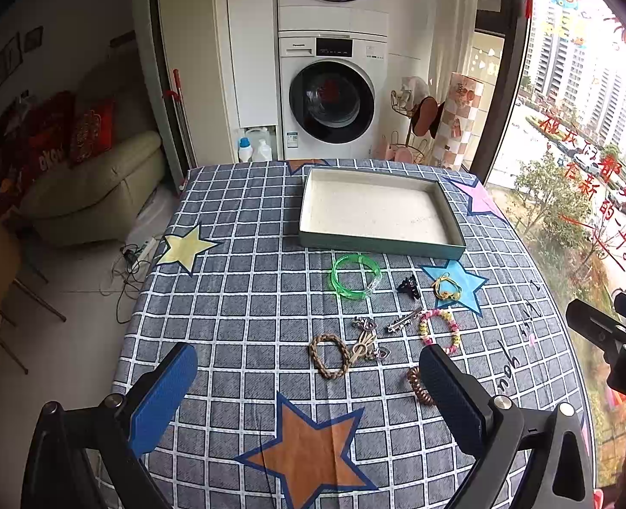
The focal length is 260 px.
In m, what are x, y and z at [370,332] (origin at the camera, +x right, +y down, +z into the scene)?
(0.078, 0.103, 0.338)

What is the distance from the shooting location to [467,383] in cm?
7.4

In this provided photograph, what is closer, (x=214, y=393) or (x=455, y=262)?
(x=214, y=393)

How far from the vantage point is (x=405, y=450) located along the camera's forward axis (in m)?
0.230

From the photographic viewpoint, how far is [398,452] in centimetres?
22.9

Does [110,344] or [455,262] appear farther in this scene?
[110,344]

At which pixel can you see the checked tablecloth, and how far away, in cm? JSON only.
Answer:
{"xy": [235, 301], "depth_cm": 36.6}

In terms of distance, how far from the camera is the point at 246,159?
1437mm

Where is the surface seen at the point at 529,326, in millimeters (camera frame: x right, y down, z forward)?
(374, 116, 329)

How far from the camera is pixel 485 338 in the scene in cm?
32.3

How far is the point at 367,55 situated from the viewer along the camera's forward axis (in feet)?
3.721

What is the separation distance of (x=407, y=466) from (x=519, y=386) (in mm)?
209

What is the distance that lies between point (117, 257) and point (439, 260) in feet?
4.710

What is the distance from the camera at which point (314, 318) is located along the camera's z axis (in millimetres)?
351

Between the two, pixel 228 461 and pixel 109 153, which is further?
pixel 109 153

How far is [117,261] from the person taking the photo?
1.107m

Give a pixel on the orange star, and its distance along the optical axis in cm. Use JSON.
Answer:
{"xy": [308, 456], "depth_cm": 23.0}

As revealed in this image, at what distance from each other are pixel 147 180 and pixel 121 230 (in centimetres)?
28.1

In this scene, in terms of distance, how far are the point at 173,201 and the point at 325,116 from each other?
1.027 metres

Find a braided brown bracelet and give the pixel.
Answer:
(330,356)
